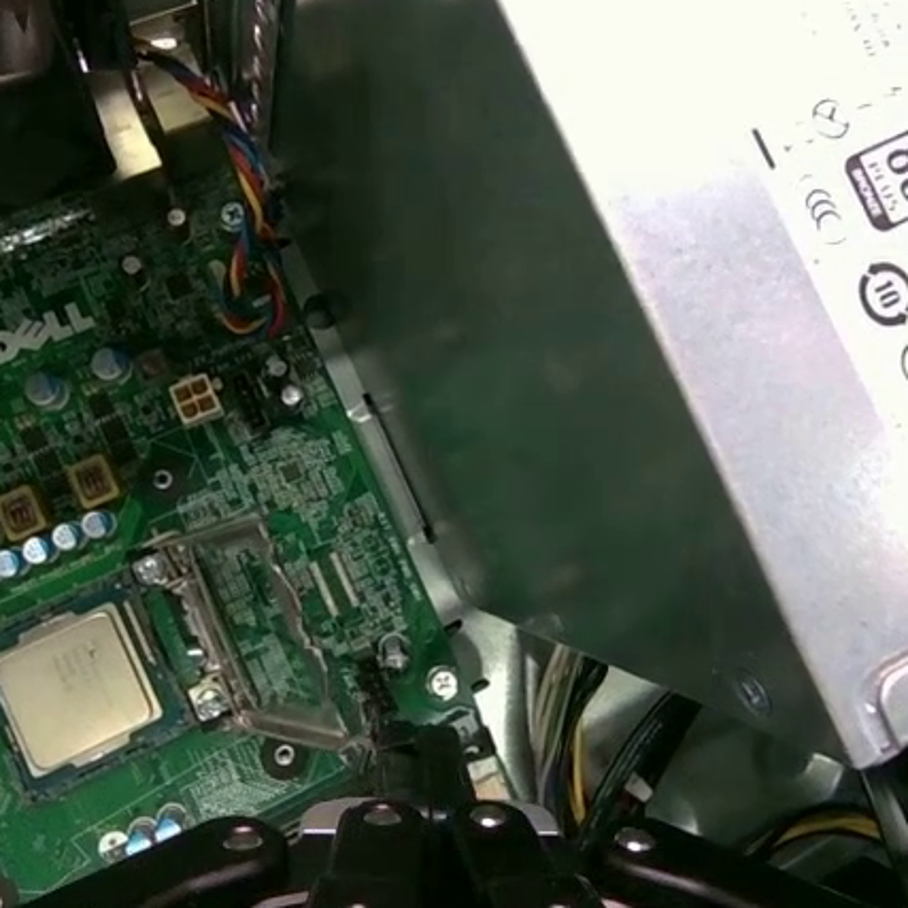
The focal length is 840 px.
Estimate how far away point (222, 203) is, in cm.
22.2
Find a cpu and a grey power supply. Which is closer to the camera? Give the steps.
Cpu: at (75, 690), depth ≈ 19.7 cm
Grey power supply: at (647, 326), depth ≈ 8.4 cm
Compare the depths: 8.4 < 19.7
Closer: grey power supply
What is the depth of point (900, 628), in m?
0.083
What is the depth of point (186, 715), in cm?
20.5
